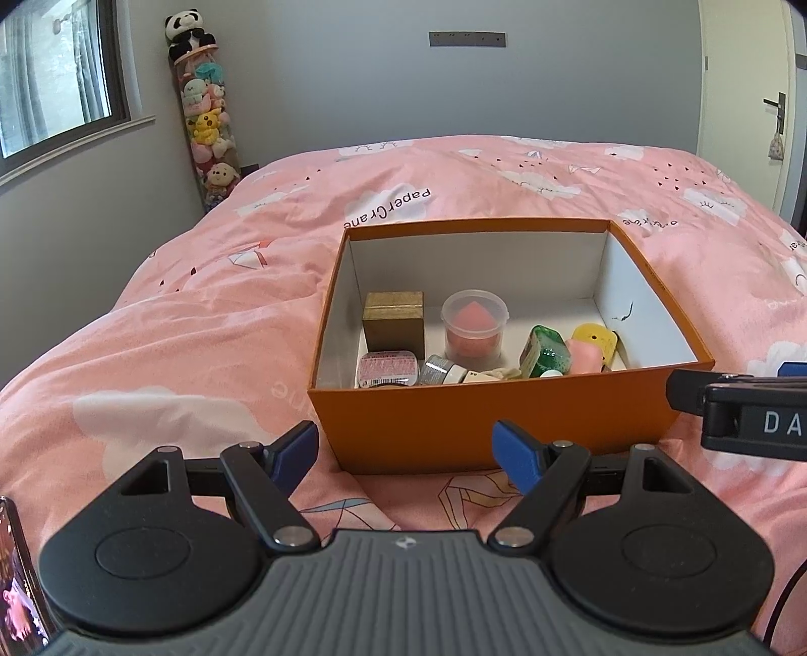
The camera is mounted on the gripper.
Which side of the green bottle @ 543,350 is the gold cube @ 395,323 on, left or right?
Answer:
left
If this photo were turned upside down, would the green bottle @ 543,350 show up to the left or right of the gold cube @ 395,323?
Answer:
left
